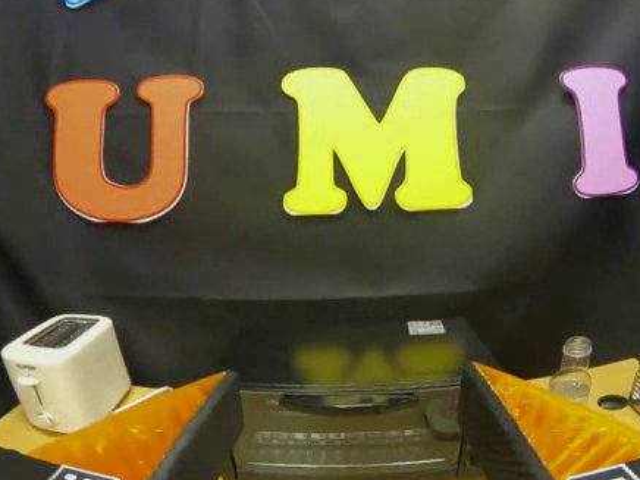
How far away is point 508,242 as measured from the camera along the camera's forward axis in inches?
32.97

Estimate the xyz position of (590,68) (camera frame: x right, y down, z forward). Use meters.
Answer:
(0.550, -0.382, 0.776)

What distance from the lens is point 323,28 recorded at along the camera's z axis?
2.634 feet

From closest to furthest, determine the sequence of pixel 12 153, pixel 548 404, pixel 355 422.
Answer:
pixel 548 404, pixel 355 422, pixel 12 153

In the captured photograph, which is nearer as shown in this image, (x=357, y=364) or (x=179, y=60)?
(x=357, y=364)

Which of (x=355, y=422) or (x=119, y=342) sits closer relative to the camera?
(x=355, y=422)

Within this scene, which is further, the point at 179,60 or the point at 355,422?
the point at 179,60

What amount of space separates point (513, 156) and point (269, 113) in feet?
1.550

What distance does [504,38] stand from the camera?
805 millimetres

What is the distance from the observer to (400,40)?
812 millimetres

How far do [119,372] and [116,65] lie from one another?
64.2 cm

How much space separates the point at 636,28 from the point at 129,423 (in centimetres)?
113.2

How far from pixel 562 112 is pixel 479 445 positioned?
87.0 centimetres

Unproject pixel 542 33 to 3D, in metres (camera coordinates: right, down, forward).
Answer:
(0.448, -0.464, 0.780)

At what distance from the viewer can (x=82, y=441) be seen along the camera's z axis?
101 millimetres

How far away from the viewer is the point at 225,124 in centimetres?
81.5

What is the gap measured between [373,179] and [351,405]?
1.615ft

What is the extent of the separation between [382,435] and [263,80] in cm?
69.1

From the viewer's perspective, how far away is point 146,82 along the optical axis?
791mm

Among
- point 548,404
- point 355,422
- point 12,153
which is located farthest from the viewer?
point 12,153

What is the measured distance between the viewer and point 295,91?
814 mm

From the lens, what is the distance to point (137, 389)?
2.592 feet

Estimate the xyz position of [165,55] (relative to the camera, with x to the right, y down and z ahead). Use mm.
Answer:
(-304, -388, 795)
